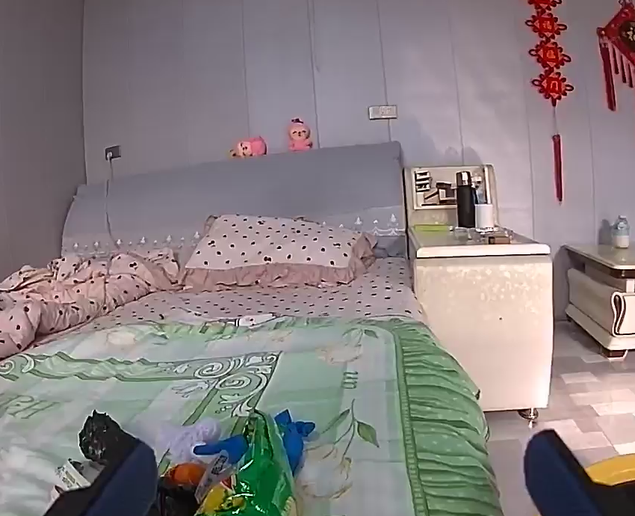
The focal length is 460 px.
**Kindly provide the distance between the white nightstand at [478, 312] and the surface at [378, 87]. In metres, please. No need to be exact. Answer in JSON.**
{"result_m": 1.6}

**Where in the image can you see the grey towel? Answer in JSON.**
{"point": null}

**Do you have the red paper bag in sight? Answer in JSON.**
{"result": false}

